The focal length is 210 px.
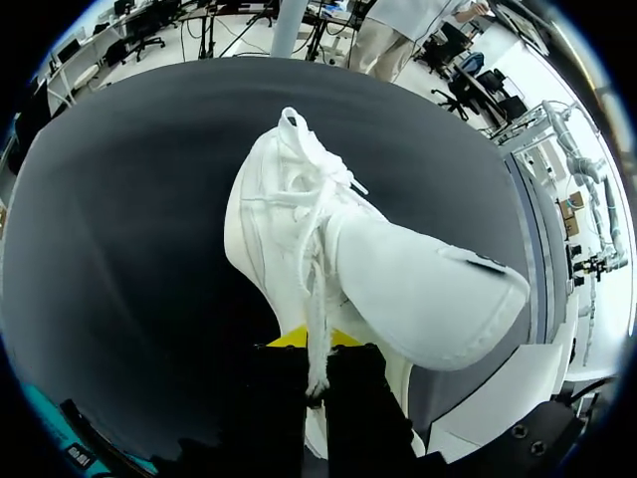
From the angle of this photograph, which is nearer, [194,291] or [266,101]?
[194,291]

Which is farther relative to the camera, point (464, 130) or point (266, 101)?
point (464, 130)

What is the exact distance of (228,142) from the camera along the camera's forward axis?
0.718ft

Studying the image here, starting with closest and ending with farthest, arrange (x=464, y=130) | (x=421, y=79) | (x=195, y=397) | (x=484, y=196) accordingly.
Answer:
1. (x=195, y=397)
2. (x=484, y=196)
3. (x=464, y=130)
4. (x=421, y=79)

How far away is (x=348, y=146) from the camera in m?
0.265

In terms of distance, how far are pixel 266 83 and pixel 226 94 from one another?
7.0 cm

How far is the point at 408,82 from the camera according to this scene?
1.936 meters

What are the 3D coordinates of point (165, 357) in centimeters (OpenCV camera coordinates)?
(-14.8, 11.1, 14.5)

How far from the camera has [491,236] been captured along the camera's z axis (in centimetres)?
32.7

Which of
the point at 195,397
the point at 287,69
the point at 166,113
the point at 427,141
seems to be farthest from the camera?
the point at 427,141

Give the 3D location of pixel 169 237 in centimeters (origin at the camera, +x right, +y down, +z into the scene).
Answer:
(-14.9, -0.7, 17.6)

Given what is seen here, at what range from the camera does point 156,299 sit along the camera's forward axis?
0.158 m

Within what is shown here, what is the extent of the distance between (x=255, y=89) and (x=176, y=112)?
12.7 centimetres

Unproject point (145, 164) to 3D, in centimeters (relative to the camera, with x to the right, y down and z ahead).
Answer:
(-21.2, -9.9, 18.3)

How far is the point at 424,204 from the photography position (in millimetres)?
279

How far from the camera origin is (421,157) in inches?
12.15

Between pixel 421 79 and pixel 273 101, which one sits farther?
pixel 421 79

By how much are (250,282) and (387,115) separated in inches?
14.06

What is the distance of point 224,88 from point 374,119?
9.98 inches

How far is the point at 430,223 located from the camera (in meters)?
0.273

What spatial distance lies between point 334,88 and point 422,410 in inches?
21.11

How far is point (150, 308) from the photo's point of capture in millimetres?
153

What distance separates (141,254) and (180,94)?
26.0 cm
